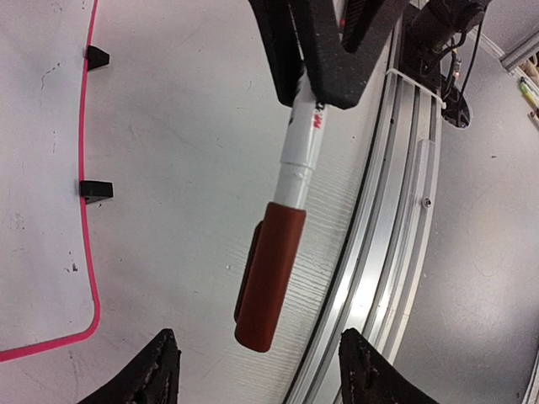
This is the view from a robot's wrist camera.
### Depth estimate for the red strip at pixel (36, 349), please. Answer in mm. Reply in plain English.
The red strip at pixel (36, 349) has a depth from the camera of 120 mm.

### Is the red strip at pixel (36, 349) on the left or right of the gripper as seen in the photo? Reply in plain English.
The side of the gripper that the red strip at pixel (36, 349) is on is the left.

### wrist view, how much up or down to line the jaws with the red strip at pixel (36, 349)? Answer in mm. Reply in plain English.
In the end effector frame, the vertical misalignment between the approach axis and the red strip at pixel (36, 349) is 48 mm down.

